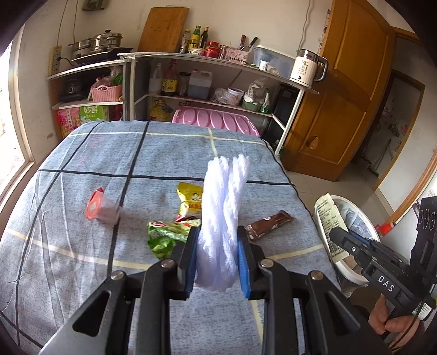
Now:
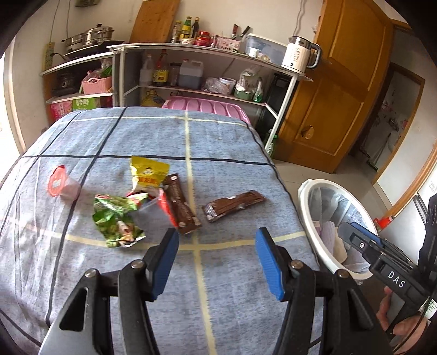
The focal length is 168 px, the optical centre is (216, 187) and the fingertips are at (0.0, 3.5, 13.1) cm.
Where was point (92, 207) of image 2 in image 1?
[141, 233]
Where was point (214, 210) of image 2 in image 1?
[255, 231]
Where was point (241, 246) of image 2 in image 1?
[278, 259]
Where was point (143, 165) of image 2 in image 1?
[190, 191]
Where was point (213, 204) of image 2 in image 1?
[254, 225]
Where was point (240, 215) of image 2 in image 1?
[275, 233]
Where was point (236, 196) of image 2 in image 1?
[270, 217]
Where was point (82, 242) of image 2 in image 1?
[134, 268]
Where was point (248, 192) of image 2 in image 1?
[279, 213]
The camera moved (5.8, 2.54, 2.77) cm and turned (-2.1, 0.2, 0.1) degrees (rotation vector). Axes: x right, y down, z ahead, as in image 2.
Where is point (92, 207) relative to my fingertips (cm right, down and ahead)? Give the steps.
Match in image 1: (141, 233)
Lens distortion: too large to triangulate
Depth ≈ 17.4 cm
Right of the camera ≈ -16.0 cm
Down from the camera ≈ 2.6 cm
Offset = (right, down, depth) - fingertips = (-16.0, 2.6, 17.4) - (0.0, 3.5, 13.1) = (-16.0, -0.9, 4.3) cm
Between the fingers? no
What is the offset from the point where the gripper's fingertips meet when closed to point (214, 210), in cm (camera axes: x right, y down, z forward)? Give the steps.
Match in image 1: (255, 231)
Lens distortion: small
Corrected for the turn = (255, 231) rotated by (2.1, -0.2, -0.1) degrees = (254, 224)
Parallax in x = 254 - 214 = 40 px
Pixels from centre = 254 - 216 = 38 px
Depth = (focal length * move right - pixels from centre * move ahead) / parallax = (168 * 5.8 - 38 * 2.77) / 40 = (974.4 - 105.26) / 40 = 869.14 / 40 = 21.7 cm
Right of the camera = (x - centre x) * depth / focal length = (214 - 216) * 21.7 / 168 = -0.3 cm
Down from the camera = (y - centre y) * depth / focal length = (210 - 187) * 21.7 / 168 = 3.0 cm
Offset = (right, down, depth) - fingertips = (-0.3, 3.0, 21.7) - (0.0, 3.5, 13.1) = (-0.3, -0.5, 8.6) cm
Between the fingers? no
